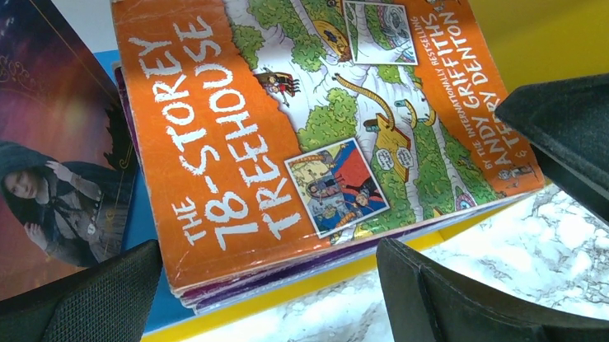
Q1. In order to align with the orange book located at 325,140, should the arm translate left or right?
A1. right

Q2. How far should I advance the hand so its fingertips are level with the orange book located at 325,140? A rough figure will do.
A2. 5 centimeters

